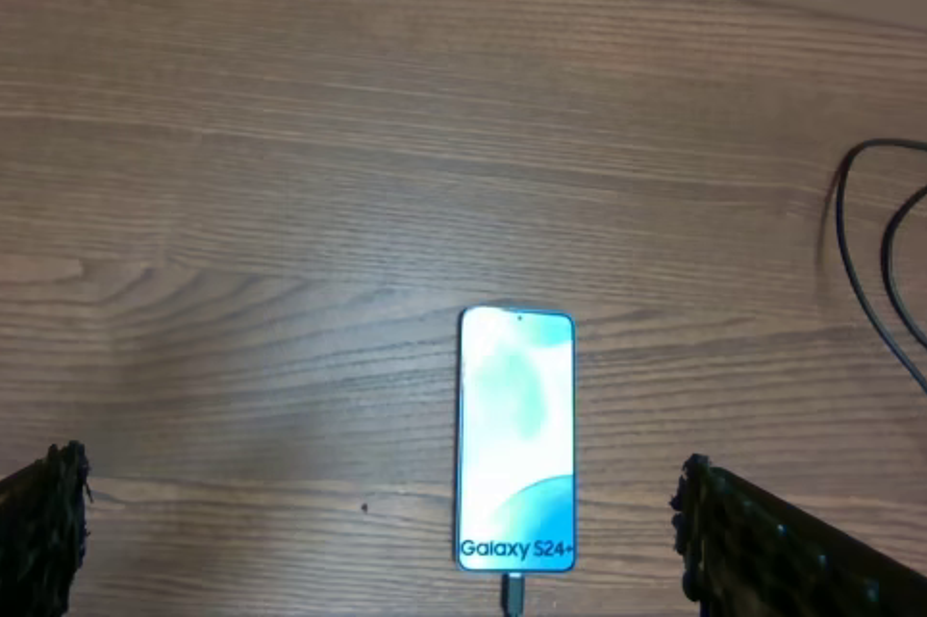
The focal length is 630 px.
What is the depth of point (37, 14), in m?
0.392
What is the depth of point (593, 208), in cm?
43.2
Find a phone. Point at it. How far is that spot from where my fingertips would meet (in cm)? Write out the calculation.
Where the fingertips would meet: pixel (382, 493), depth ≈ 9.5 cm
Phone: pixel (516, 519), depth ≈ 37.3 cm
Forward = object depth - fingertip depth = 37.3 - 9.5 = 27.8 cm
Right of the fingertips ≈ 7.7 cm
Down from the fingertips ≈ 11.5 cm
Total distance = sqrt(forward^2 + right^2 + down^2) = sqrt(27.8^2 + 7.7^2 + 11.5^2) = 31.1 cm
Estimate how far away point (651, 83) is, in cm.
46.0
